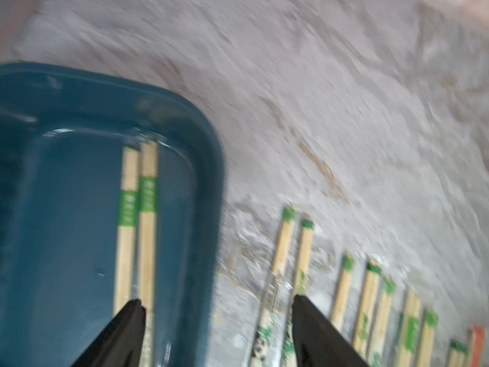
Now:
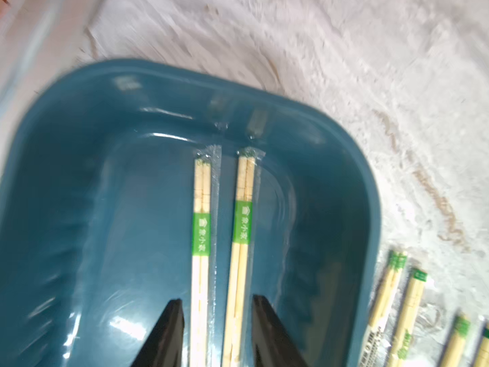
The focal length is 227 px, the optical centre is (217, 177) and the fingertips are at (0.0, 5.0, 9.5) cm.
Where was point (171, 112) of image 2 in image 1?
[81, 106]
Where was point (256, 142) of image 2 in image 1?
[158, 129]
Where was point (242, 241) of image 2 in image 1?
[148, 210]
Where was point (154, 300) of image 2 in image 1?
[81, 272]
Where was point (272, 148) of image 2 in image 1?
[171, 133]
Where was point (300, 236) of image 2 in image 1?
[198, 202]
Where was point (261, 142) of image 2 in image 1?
[161, 129]
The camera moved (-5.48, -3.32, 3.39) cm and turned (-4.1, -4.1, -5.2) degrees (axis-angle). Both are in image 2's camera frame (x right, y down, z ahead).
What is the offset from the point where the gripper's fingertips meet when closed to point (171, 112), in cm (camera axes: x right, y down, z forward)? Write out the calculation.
Match in image 1: (81, 106)
Lens distortion: small
With the camera's turn undone = (81, 106) rotated by (4.1, 4.1, 5.2) degrees = (106, 80)
Shift in x = 106 - 171 = -65 px
Pixels from centre = 106 - 217 = -111 px
Depth = (focal length · move right - pixels from centre · move ahead) / shift = (227 · (-5.48) - (-111) · 3.39) / (-65) = (-1243.96 - (-376.29)) / (-65) = -867.67 / (-65) = 13.3 cm
Right of the camera ≈ -2.7 cm
Down from the camera ≈ -3.6 cm
From the fingertips = (right, down, depth) - fingertips = (-2.7, -3.6, 13.3) - (0.0, 5.0, 9.5) = (-2.7, -8.6, 3.8) cm
Would closing now pinch that exact spot? no
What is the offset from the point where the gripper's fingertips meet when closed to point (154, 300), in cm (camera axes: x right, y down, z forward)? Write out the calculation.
Match in image 1: (81, 272)
Lens distortion: small
With the camera's turn undone = (81, 272) rotated by (4.1, 4.1, 5.2) degrees = (98, 239)
Shift in y = 239 - 300 = -61 px
Pixels from centre = 239 - 177 = 62 px
Depth = (focal length · move down - pixels from centre · move ahead) / shift = (227 · (-3.32) - 62 · 3.39) / (-61) = (-753.64 - 210.18) / (-61) = -963.82 / (-61) = 15.8 cm
Right of the camera ≈ -4.4 cm
Down from the camera ≈ 8.0 cm
From the fingertips = (right, down, depth) - fingertips = (-4.4, 8.0, 15.8) - (0.0, 5.0, 9.5) = (-4.4, 3.0, 6.3) cm
Would closing now pinch that exact spot? no
